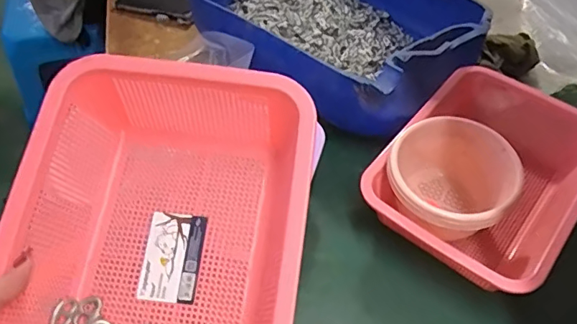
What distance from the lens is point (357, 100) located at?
0.660 metres

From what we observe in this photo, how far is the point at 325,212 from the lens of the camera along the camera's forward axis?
635mm

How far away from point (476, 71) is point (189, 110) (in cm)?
48.1

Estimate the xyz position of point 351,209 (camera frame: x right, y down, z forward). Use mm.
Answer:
(82, 63, 652)

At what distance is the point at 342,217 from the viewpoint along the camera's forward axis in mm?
640

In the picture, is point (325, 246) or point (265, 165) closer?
point (265, 165)

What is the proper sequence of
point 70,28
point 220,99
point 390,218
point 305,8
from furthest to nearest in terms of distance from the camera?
point 70,28
point 305,8
point 390,218
point 220,99

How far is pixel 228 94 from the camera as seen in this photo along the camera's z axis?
1.230ft

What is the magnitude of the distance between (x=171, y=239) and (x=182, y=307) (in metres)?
0.053

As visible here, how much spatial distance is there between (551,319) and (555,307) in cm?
1.5

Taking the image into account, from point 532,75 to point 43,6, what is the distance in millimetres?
1153

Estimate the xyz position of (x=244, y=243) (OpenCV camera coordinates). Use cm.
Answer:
(-3.5, 6.4, 39.3)

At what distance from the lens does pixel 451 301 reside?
24.04 inches

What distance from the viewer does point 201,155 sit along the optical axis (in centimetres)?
42.2

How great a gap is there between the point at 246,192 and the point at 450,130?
0.328 meters

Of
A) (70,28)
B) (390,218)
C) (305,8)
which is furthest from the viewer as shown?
(70,28)

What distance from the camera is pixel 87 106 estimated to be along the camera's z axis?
15.17 inches

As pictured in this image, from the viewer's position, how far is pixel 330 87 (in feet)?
2.181

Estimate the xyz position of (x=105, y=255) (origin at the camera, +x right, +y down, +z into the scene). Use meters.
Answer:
(-0.143, 0.073, 0.388)

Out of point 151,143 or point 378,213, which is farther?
point 378,213

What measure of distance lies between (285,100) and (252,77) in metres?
0.030

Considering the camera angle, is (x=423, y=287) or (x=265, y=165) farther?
(x=423, y=287)

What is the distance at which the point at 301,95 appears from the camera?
0.348 m
